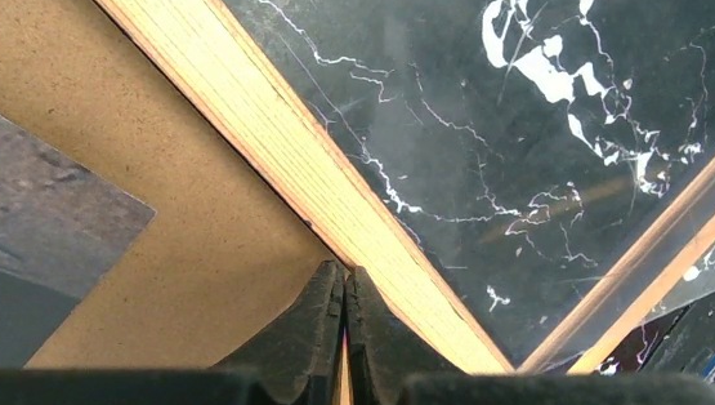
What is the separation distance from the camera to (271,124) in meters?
0.132

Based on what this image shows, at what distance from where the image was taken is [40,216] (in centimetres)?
11.9

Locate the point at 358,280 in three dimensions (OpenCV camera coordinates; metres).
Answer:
(0.000, 0.018, 0.129)

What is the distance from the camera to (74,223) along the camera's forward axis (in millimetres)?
123

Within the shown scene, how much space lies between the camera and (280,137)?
0.440ft

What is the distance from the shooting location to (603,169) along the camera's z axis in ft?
0.698

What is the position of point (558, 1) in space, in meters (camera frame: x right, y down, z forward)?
(0.062, -0.062, 0.173)

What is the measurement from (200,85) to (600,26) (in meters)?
0.136

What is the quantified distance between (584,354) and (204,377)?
0.759ft

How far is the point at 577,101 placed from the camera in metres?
0.192

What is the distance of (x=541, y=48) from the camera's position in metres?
0.176

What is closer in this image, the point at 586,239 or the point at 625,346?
the point at 586,239

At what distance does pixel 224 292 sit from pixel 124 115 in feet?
0.176

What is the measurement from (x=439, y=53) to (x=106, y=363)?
0.400ft

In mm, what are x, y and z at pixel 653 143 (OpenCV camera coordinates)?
(118, -23, 222)

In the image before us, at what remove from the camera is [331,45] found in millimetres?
142

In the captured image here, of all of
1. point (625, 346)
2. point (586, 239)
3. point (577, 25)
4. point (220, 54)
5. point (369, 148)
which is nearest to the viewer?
point (220, 54)

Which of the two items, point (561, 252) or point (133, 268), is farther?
point (561, 252)

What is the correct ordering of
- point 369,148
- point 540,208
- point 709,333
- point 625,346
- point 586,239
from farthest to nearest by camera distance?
1. point 709,333
2. point 625,346
3. point 586,239
4. point 540,208
5. point 369,148

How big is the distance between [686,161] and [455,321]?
131 mm

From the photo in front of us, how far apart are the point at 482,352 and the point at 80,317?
0.136 meters

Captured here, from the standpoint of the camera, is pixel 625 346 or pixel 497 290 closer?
pixel 497 290

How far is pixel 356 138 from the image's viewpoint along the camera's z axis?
0.155 m
